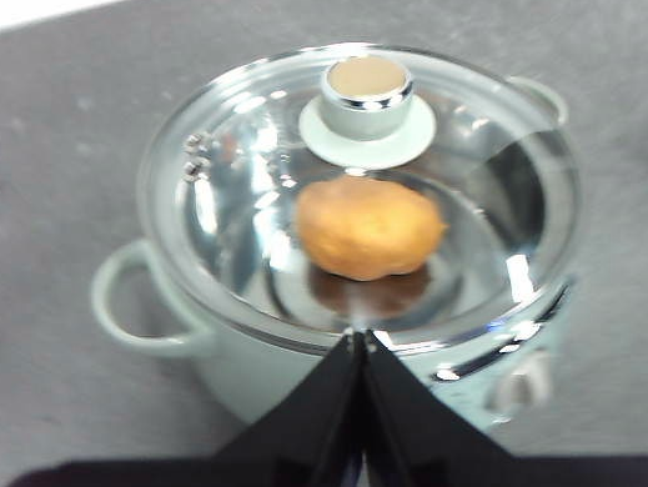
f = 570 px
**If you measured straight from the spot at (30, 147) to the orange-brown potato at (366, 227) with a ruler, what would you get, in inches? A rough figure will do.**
15

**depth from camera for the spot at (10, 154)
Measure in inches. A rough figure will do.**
22

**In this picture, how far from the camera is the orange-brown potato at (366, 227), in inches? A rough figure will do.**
13

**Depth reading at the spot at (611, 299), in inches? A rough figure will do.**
16

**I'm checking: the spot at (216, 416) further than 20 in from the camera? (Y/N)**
N

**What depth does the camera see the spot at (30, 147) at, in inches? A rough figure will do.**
22

